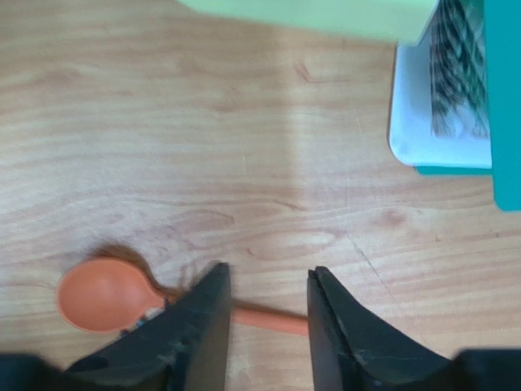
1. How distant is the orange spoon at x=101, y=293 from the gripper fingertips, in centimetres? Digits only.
12.2
